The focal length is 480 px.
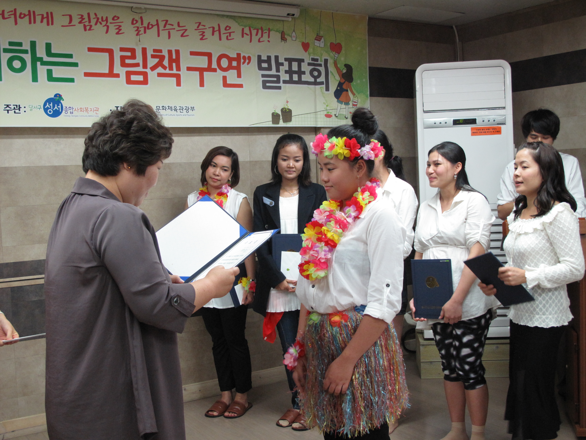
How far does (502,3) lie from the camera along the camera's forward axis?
3.87 m

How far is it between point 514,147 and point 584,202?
71 cm

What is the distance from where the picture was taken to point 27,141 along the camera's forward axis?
299cm

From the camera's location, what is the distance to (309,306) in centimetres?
167

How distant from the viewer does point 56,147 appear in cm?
306

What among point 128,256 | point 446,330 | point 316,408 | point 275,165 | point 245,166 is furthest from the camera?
point 245,166

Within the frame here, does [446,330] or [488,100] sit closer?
[446,330]

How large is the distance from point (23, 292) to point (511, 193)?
3.28 metres

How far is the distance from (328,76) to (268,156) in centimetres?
81

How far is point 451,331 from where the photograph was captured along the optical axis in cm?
243

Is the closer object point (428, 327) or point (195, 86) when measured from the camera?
point (428, 327)

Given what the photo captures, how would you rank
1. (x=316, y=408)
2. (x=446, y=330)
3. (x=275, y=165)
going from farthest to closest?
(x=275, y=165) > (x=446, y=330) > (x=316, y=408)

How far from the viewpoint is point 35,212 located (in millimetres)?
3025

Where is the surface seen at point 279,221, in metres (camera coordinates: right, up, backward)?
(-0.08, -0.01, -2.94)

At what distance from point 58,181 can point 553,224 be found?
2.86 metres

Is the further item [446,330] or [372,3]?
[372,3]

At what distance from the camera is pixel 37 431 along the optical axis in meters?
2.97

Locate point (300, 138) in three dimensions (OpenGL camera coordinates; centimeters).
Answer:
(5, 51, -297)

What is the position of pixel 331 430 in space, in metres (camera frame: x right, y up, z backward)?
(0.13, -0.70, -1.58)

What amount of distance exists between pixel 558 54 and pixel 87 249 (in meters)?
4.03

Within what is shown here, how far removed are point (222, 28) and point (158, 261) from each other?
261cm

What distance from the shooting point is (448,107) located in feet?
12.0

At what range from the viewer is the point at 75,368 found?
1.22 m
